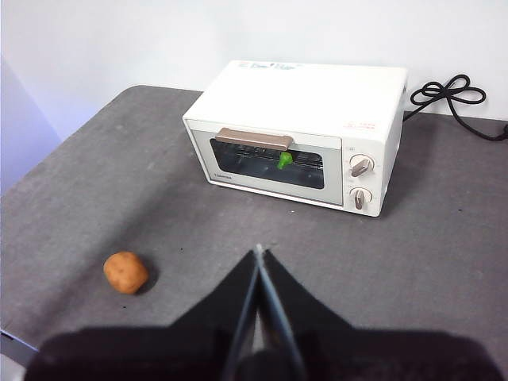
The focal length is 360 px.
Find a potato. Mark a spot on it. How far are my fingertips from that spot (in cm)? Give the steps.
Where the fingertips would meet: pixel (260, 258), depth ≈ 13.4 cm
Potato: pixel (125, 273), depth ≈ 62.1 cm
Forward = object depth - fingertip depth = 62.1 - 13.4 = 48.7 cm
Right of the fingertips ≈ -23.3 cm
Down from the fingertips ≈ 12.0 cm
Straight-line distance = √(forward² + right² + down²) = √(48.7² + (-23.3)² + 12.0²) = 55.3 cm
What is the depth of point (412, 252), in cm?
61.5
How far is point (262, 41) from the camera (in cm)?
90.9
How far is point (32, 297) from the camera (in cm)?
68.0
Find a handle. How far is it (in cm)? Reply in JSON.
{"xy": [228, 135], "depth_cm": 61.8}
